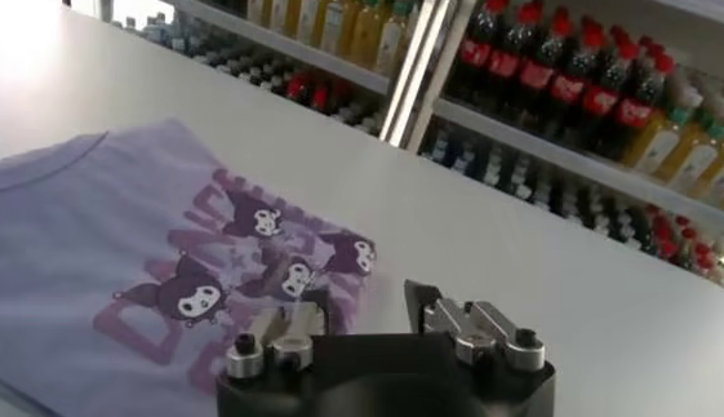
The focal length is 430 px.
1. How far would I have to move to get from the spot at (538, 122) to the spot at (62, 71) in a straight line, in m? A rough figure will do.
0.87
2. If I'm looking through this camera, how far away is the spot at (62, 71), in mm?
458
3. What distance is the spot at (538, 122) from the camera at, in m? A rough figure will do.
0.95
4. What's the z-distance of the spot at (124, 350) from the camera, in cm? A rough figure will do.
22
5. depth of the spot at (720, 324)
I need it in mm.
416
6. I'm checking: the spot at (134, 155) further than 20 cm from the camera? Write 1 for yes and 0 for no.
1
